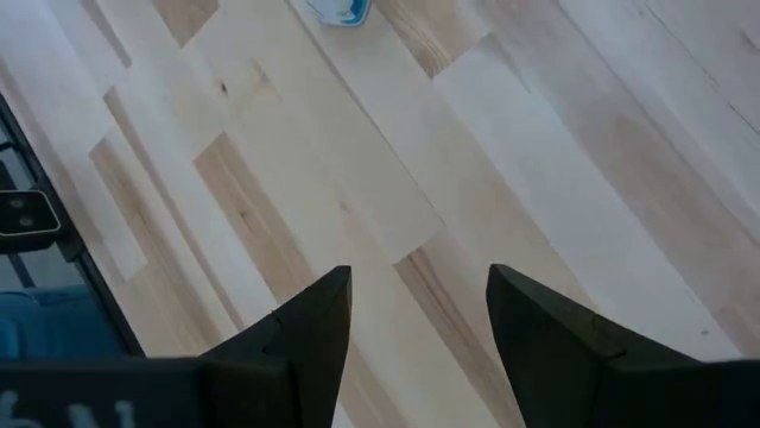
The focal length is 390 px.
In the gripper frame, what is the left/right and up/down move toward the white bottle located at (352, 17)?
Left: 3.3 cm and up: 8.9 cm.

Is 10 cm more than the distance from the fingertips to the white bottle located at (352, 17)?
No.

